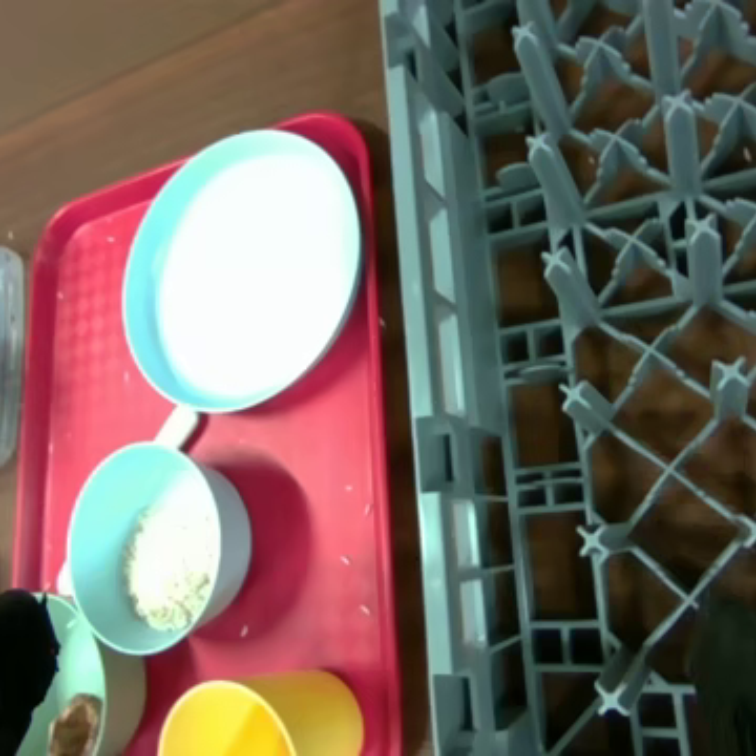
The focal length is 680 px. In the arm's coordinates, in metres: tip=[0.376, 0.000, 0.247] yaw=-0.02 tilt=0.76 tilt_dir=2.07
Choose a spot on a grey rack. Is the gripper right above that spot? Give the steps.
Grey rack: at (710, 316)
Going straight down, the gripper lands at: (597, 558)
Gap right in the image ≈ 0.056 m
Gap up in the image ≈ 0.109 m
Image right, in the arm's axes = (cos(yaw), sin(yaw)) = (cos(-0.02), sin(-0.02)) = (1.000, -0.020)
Image up, in the arm's axes = (-sin(yaw), cos(yaw)) = (0.020, 1.000)
Move = gap right * image right + gap up * image up = 0.056 * (1.000, -0.020) + 0.109 * (0.020, 1.000) = (0.058, 0.108) m
Goal = tip + move = (0.376, 0.000) + (0.058, 0.108) = (0.434, 0.108) m
Distance to move = sqrt(0.058^2 + 0.108^2) = 0.123 m
Lined up (within 0.02 m)? 0.123 >= 0.02, so no
